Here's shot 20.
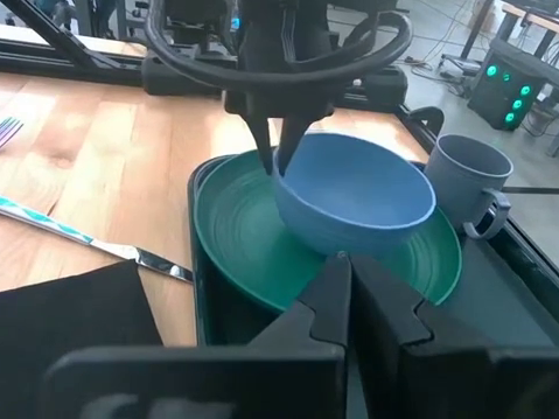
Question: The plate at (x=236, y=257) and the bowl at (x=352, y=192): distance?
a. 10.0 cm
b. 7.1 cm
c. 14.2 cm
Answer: c

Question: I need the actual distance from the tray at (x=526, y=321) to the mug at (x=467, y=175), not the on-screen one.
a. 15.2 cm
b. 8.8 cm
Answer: a

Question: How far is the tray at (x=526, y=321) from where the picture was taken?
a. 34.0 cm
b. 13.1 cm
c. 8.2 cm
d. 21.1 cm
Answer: a

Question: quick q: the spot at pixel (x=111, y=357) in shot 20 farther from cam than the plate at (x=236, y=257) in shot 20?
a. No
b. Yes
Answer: a

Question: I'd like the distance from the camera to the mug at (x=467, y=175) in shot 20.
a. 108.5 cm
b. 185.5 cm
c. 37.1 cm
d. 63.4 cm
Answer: c

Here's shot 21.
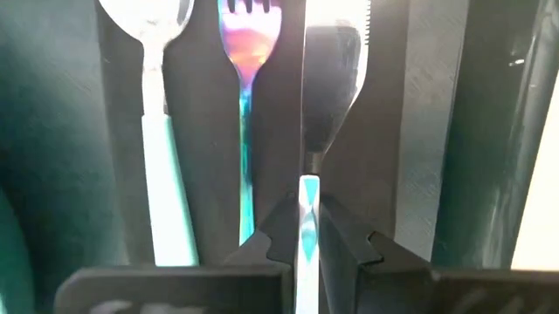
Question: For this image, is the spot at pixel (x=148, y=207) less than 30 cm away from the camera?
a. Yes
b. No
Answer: a

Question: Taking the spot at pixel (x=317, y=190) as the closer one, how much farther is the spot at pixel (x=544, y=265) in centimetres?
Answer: 2.1 cm

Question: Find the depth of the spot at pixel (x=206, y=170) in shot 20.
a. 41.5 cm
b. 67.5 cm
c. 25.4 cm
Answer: a

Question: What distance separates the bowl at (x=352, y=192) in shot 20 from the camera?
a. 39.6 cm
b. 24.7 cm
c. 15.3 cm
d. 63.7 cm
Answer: a

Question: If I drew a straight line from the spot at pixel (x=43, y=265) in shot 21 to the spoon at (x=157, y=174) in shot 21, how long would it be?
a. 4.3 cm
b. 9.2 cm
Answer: b

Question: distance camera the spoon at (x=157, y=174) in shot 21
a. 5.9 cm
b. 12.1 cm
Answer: b

